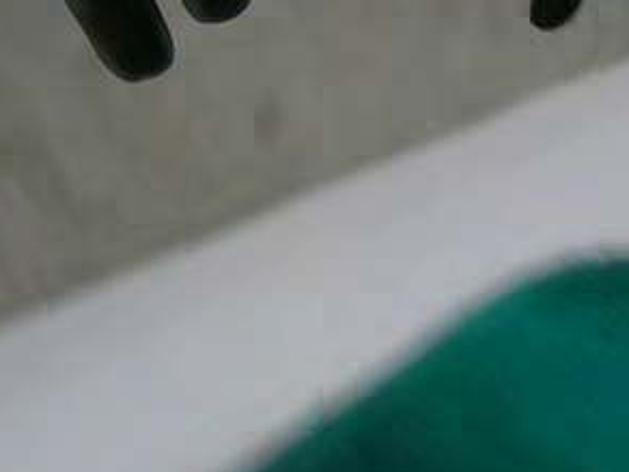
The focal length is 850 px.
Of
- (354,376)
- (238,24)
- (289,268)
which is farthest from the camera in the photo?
(238,24)

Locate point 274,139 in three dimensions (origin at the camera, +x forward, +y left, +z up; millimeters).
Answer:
(702, 30, 78)

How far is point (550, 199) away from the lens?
20.09 inches

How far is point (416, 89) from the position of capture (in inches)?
29.90

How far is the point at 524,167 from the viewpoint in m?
0.607

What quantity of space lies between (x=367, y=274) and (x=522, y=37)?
1.387ft

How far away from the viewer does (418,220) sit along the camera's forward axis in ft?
1.848

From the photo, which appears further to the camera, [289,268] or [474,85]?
[474,85]

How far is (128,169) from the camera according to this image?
65.2cm

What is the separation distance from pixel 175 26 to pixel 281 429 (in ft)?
1.318

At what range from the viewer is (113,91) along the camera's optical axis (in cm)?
64.2

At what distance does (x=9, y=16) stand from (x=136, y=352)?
0.261m

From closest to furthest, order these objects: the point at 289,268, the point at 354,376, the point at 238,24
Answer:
the point at 354,376, the point at 289,268, the point at 238,24

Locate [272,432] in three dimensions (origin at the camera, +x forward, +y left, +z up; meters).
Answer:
(0.341, 0.016, -0.078)

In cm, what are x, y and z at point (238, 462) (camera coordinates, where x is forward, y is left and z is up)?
(32.6, 2.8, -8.6)

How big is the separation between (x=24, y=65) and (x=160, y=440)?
34.2 cm

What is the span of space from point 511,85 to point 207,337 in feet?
1.512

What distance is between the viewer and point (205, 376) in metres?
0.421

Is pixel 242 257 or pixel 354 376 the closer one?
pixel 354 376

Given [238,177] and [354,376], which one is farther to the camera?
[238,177]

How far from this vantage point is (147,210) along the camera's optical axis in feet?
2.167

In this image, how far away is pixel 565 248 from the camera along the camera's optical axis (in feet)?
1.377

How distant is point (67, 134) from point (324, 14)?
8.89 inches
